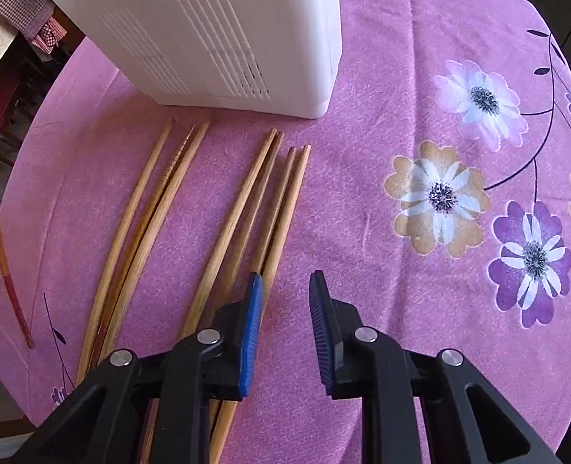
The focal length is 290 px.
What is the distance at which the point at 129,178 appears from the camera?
0.588ft

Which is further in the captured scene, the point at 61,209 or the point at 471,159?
the point at 61,209

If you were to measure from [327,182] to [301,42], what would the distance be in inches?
2.97

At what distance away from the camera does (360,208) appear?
0.145 meters

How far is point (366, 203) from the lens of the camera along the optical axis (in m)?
0.145

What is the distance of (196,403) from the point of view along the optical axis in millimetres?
57

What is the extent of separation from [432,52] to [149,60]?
7.54 inches

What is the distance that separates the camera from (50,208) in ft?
0.636

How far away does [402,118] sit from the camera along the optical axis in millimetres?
151

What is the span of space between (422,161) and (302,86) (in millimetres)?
78

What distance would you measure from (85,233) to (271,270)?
0.149 metres

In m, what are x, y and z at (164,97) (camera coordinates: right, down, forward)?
(-0.085, -0.093, 0.172)

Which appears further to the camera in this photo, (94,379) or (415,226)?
(415,226)

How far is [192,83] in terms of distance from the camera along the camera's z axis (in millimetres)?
147

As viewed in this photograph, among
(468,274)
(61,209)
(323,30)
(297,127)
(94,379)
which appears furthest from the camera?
(61,209)

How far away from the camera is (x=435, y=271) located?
13.1 cm

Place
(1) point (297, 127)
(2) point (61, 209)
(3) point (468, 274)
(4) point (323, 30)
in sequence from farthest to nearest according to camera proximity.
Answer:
1. (2) point (61, 209)
2. (1) point (297, 127)
3. (3) point (468, 274)
4. (4) point (323, 30)

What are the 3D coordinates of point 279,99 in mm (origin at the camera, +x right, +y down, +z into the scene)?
(-3, -73, 146)

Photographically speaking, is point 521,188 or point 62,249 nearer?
point 521,188

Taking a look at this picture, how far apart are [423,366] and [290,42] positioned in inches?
5.04

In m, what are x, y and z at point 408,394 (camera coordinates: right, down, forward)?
(0.030, 0.040, 0.058)

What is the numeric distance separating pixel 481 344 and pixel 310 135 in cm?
15.3

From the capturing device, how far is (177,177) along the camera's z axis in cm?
16.6
